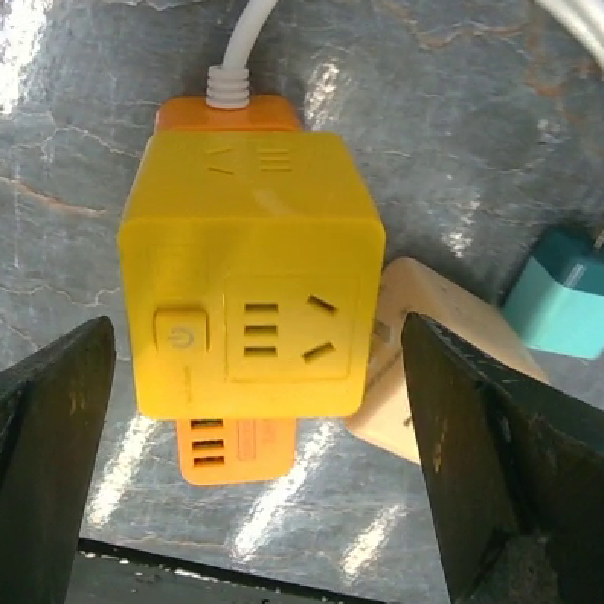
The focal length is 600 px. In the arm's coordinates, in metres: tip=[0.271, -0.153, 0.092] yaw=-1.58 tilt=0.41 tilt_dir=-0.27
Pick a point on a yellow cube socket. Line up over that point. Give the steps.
Yellow cube socket: pixel (252, 231)
Going straight down, the gripper lands at: (256, 334)
Error right in the image ≈ -0.001 m
Error up in the image ≈ 0.031 m
Image right, in the arm's axes = (cos(yaw), sin(yaw)) = (cos(-1.58), sin(-1.58)) = (-0.009, -1.000)
Image up, in the arm's axes = (-sin(yaw), cos(yaw)) = (1.000, -0.009)
Move = error right × image right + error up × image up = -0.001 × (-0.009, -1.000) + 0.031 × (1.000, -0.009) = (0.031, 0.001) m
Target = tip + move = (0.271, -0.153) + (0.031, 0.001) = (0.302, -0.152) m
Distance to move = √(0.031² + 0.001²) = 0.031 m
Lined up already (within 0.02 m)? 0.031 ≥ 0.02, so no
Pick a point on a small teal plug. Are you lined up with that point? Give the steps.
Small teal plug: pixel (578, 289)
Going straight down, the gripper lands at: (256, 334)
Error right in the image ≈ 0.129 m
Error up in the image ≈ -0.031 m (measured parallel to the ground, though from here the point appears above the landing spot)
Image right, in the arm's axes = (cos(yaw), sin(yaw)) = (cos(-1.58), sin(-1.58)) = (-0.009, -1.000)
Image up, in the arm's axes = (-sin(yaw), cos(yaw)) = (1.000, -0.009)
Move = error right × image right + error up × image up = 0.129 × (-0.009, -1.000) + (-0.031) × (1.000, -0.009) = (-0.032, -0.129) m
Target = tip + move = (0.271, -0.153) + (-0.032, -0.129) = (0.239, -0.282) m
Distance to move = √((-0.032)² + (-0.129)²) = 0.133 m
Lined up (within 0.02 m)? 0.133 ≥ 0.02, so no
